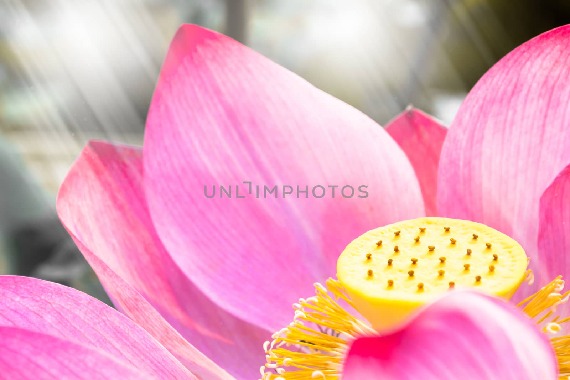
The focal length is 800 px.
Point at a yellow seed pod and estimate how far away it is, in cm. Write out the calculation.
Location: (427, 266)
Endpoints: (340, 280), (523, 249)
Apparent size = sqrt((523 - 340)**2 + (280 - 249)**2) = 186 px
Actual size ~ 3.4 cm
Distance from the camera = focal length * actual size / apparent size = 800 * 3.4 / 186 = 14.6 cm
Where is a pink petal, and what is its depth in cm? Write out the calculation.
Location: (269, 150)
Endpoints: (167, 57), (333, 273)
Apparent size = sqrt((333 - 167)**2 + (273 - 57)**2) = 272 px
Actual size ~ 6.2 cm
Distance from the camera = focal length * actual size / apparent size = 800 * 6.2 / 272 = 18.2 cm
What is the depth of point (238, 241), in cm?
17.7
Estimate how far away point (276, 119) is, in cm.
18.1
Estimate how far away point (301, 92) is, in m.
0.180
